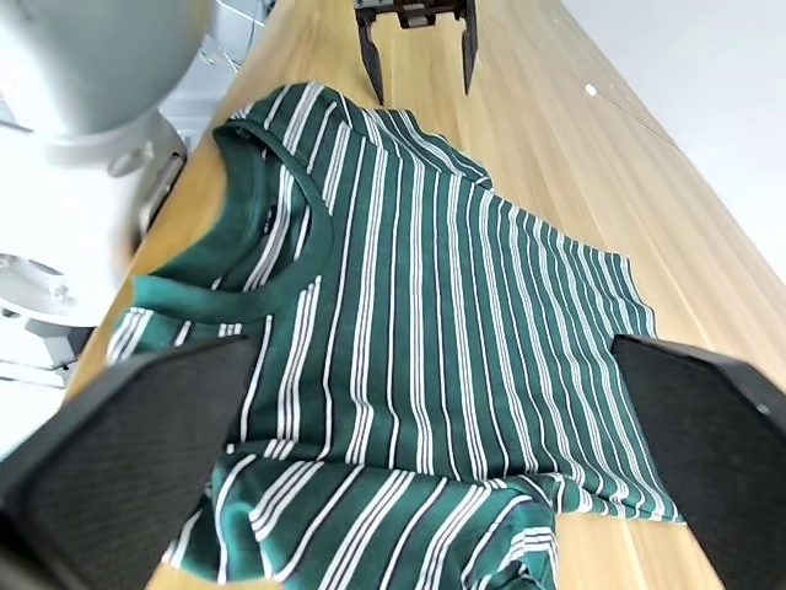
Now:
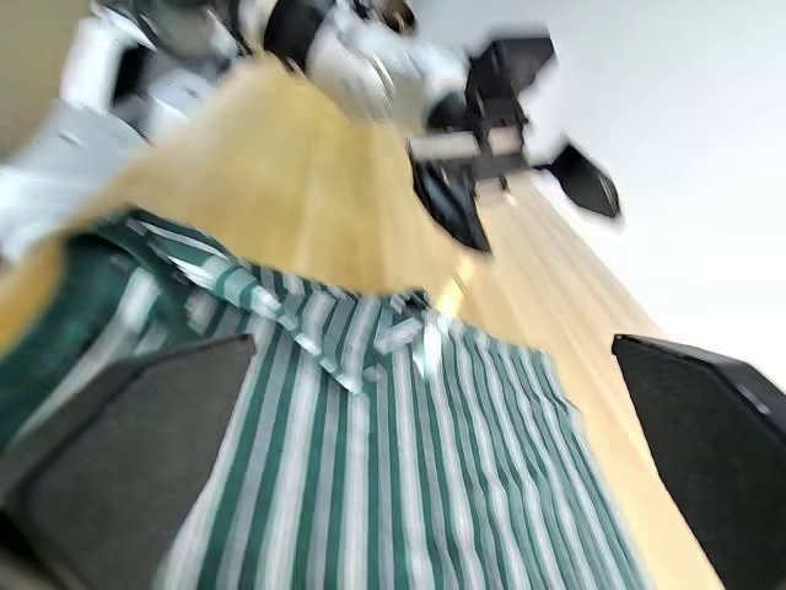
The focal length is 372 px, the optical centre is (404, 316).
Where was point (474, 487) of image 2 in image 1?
[553, 360]
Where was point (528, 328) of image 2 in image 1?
[606, 232]
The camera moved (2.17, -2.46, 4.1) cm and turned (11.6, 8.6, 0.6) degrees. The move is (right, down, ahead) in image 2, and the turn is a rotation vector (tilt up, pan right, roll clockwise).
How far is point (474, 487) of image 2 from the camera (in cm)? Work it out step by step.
Match in image 1: (553, 360)
Lens distortion: small
Corrected for the turn = (553, 360) rotated by (-11.6, -8.6, -0.6) degrees = (497, 434)
Shift in y = 434 - 487 = -53 px
Pixels from centre = 434 - 316 = 118 px
Depth = (focal length * move down - pixels from centre * move ahead) / shift = (372 * (-2.46) - 118 * 4.1) / (-53) = (-915.12 - 483.8) / (-53) = -1398.92 / (-53) = 26.4 cm
